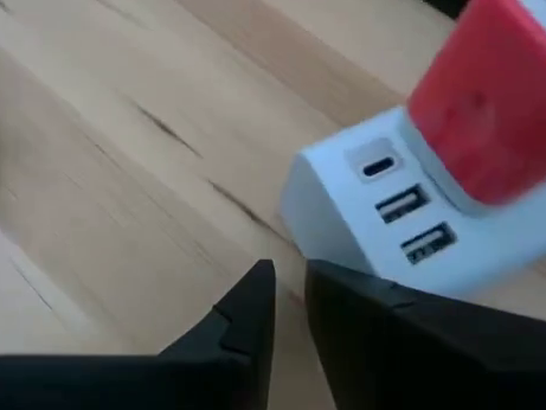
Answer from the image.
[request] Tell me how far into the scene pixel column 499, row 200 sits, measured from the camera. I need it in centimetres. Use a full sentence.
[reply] Pixel column 499, row 200 lies at roughly 8.7cm from the camera.
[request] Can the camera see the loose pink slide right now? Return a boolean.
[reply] false
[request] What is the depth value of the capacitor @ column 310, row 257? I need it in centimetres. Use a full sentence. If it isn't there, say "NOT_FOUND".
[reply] NOT_FOUND
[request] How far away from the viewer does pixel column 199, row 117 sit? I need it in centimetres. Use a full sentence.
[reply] The camera sees pixel column 199, row 117 at a depth of 14.0cm.
